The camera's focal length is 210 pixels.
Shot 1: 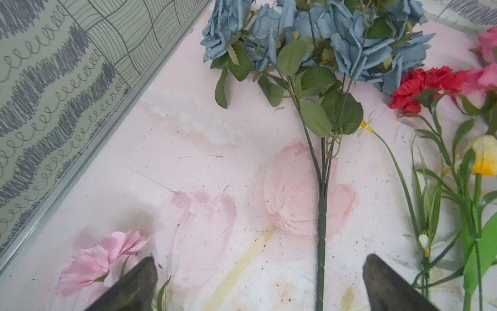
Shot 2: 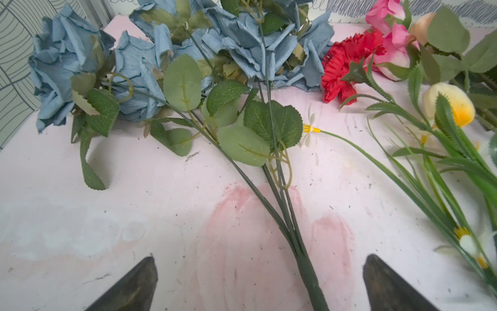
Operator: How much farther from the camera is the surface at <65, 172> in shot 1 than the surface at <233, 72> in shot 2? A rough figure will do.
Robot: 0.10 metres
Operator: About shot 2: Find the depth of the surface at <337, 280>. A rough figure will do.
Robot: 0.14 metres
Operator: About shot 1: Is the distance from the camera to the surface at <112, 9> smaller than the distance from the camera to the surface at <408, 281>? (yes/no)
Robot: no
